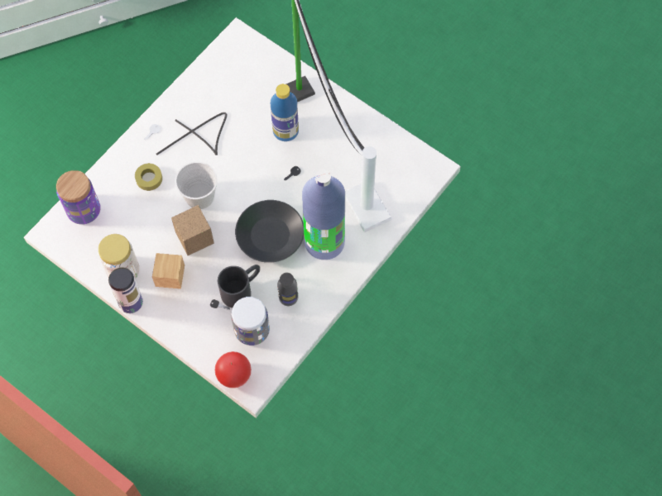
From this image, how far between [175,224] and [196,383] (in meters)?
0.820

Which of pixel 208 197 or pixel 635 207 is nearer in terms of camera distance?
pixel 208 197

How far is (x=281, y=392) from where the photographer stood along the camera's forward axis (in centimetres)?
331.0

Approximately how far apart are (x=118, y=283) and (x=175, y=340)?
184mm

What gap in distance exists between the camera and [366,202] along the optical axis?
2.665m

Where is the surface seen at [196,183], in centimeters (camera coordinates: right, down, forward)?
(-30.0, -14.3, 273.7)

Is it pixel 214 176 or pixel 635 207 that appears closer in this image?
pixel 214 176

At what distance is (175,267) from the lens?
8.528ft

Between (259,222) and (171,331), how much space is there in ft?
1.020

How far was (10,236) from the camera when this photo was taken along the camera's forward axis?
3503mm

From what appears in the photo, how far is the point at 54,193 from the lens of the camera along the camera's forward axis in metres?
3.557

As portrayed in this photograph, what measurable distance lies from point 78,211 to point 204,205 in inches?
10.74

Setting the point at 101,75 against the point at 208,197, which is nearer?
the point at 208,197

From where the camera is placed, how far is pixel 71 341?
3.371 metres

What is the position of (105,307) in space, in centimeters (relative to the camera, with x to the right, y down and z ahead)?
(-62.6, 16.7, 341.2)

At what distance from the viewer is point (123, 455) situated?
3.241 metres

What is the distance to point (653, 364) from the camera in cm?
333.7

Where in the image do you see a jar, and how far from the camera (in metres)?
[250, 321], 2.500 metres
